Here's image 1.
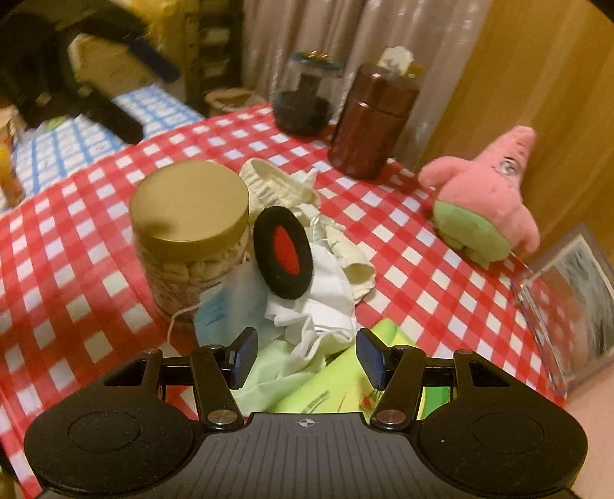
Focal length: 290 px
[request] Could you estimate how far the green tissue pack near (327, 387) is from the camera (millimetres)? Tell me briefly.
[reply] Somewhere near 178 mm.
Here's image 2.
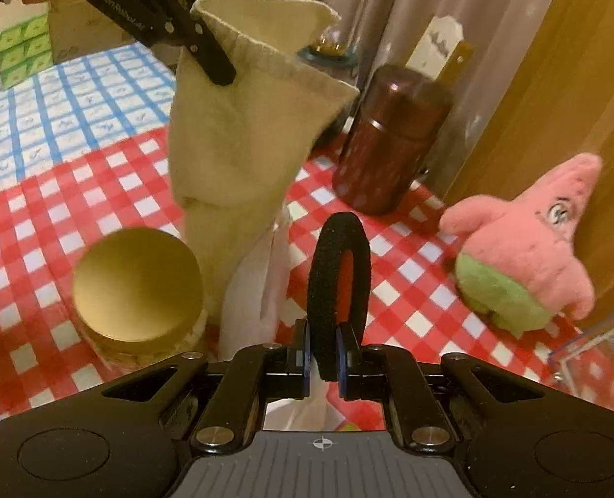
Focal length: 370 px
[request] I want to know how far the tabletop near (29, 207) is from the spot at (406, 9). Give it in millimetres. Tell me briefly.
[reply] It's about 1484 mm.
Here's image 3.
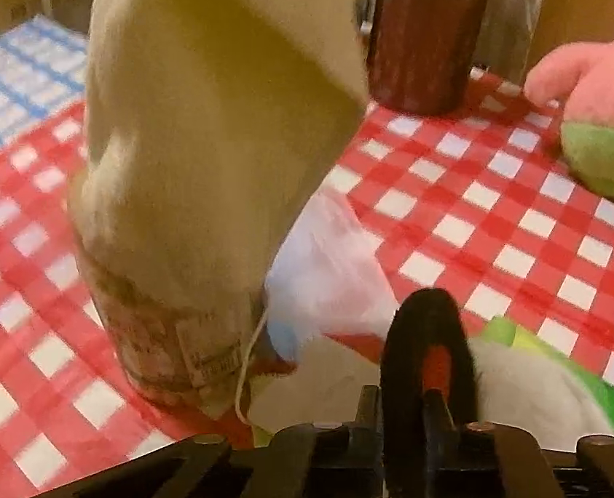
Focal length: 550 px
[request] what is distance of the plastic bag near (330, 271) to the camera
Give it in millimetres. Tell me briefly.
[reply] Its depth is about 391 mm.
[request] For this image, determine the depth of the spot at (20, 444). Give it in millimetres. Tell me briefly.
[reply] About 293 mm from the camera.
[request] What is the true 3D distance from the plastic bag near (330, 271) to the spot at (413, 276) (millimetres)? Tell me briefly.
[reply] It's about 60 mm.
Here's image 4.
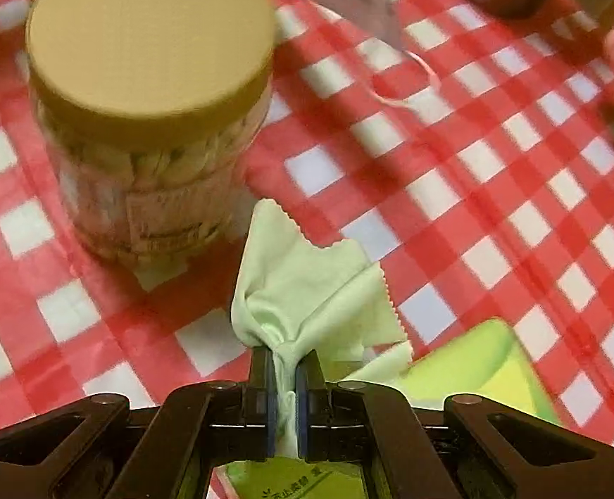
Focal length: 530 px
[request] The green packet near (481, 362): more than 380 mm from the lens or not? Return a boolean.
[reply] false
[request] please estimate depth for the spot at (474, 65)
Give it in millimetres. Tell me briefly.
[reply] 389 mm, roughly.
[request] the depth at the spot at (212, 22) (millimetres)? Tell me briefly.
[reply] Maybe 170 mm.
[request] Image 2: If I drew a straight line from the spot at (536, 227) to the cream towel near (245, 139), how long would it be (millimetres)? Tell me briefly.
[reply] Best guess: 340 mm.
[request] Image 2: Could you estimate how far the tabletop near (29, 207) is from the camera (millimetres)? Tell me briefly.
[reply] I'd estimate 381 mm.
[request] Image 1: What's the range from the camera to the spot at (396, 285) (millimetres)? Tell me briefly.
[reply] That's 361 mm.
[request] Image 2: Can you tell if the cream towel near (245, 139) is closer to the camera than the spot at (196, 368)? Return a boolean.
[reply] false
